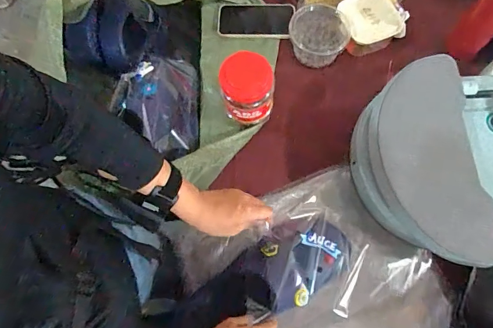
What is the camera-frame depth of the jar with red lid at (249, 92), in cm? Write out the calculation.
Opposite edges: (246, 51), (246, 126)
Physical size across the line of sight ≈ 13.4 cm
Size in the image = 126 - 51 = 75 px
Focal length ≈ 390 px
Distance = focal length × physical size / size in the image = 390 × 13.4 / 75 = 69.7 cm
